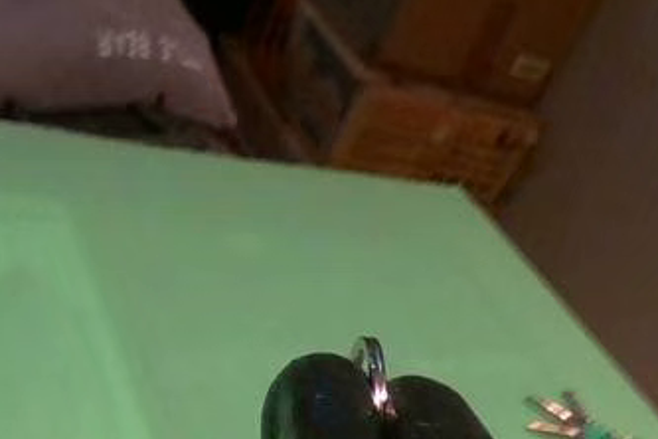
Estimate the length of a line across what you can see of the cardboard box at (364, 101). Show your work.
Actual span ≈ 44.1 cm
Endpoints: (247, 32), (506, 185)
Apparent span = sqrt((506 - 247)^2 + (185 - 32)^2) = 301 px
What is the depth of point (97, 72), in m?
0.723
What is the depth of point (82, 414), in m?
0.329
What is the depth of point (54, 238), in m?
0.410
